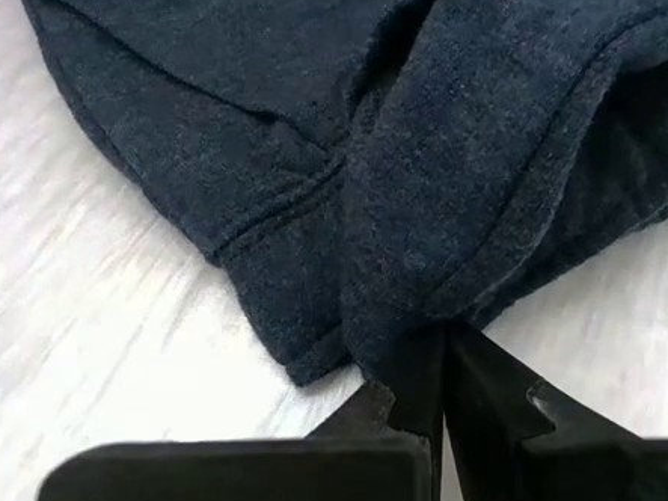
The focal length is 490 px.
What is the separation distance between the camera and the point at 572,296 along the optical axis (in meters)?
0.12

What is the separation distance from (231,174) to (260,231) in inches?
0.75

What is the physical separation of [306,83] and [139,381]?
0.278 feet

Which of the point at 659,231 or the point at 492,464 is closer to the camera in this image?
the point at 492,464

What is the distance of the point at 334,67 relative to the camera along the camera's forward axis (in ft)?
0.45

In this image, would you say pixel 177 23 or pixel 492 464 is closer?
pixel 492 464

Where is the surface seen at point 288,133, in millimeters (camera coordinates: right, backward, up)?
(-11, -130, 31)

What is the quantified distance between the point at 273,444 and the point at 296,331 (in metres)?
0.07

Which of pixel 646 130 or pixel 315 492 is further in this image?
pixel 646 130

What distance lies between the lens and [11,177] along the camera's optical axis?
0.459ft

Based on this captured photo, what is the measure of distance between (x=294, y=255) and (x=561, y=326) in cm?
6.7

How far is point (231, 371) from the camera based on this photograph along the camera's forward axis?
115 mm

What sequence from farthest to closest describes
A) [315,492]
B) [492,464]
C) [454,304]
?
[454,304] → [492,464] → [315,492]

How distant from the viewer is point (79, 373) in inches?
4.53

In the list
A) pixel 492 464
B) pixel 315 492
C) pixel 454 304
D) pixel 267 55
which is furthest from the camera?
pixel 267 55

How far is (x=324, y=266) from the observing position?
11.3cm

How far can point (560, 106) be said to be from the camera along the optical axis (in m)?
0.08

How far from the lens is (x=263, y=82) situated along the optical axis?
13.8 cm

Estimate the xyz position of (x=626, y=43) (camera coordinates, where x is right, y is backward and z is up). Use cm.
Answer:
(5.1, -7.9, 3.6)

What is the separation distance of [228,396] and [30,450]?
1.61 inches

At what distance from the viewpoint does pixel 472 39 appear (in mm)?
87

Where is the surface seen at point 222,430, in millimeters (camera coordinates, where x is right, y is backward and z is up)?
(-24, -109, -39)

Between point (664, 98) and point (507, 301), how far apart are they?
61 mm
